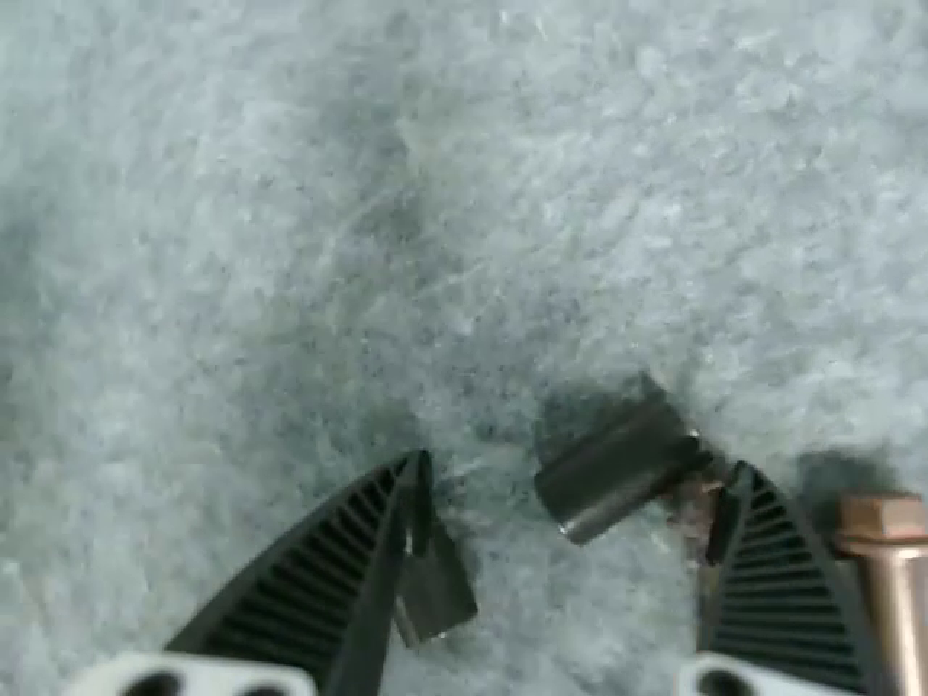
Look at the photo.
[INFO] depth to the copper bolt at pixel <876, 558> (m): 0.11
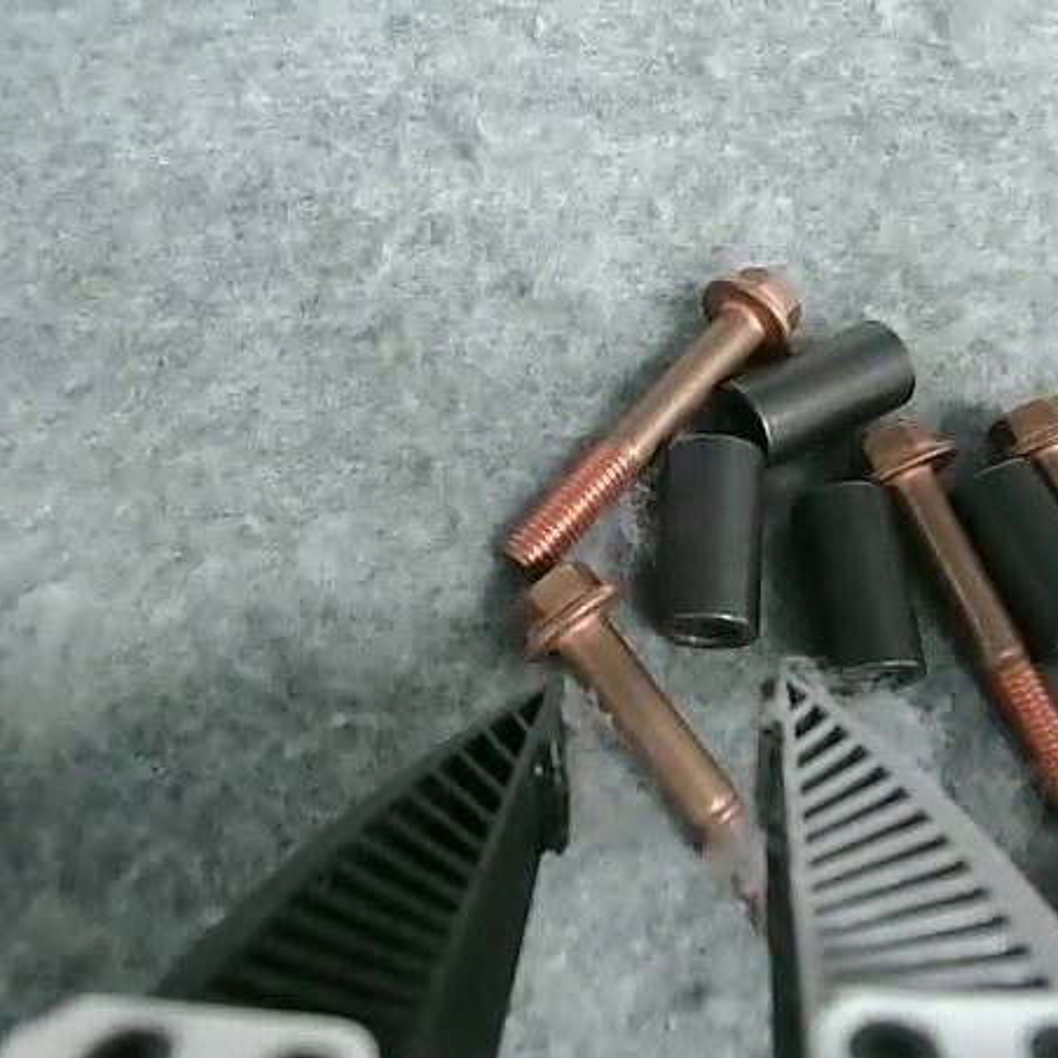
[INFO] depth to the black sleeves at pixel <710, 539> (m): 0.17
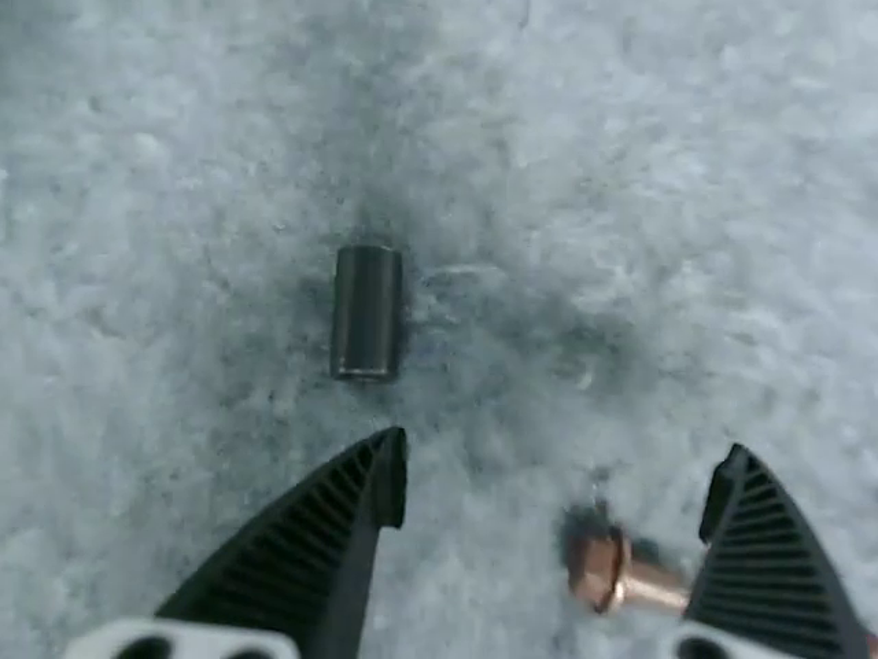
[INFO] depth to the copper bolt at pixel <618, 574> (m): 0.14
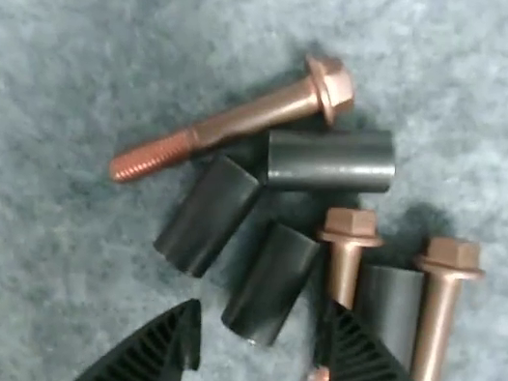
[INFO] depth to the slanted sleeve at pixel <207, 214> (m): 0.12
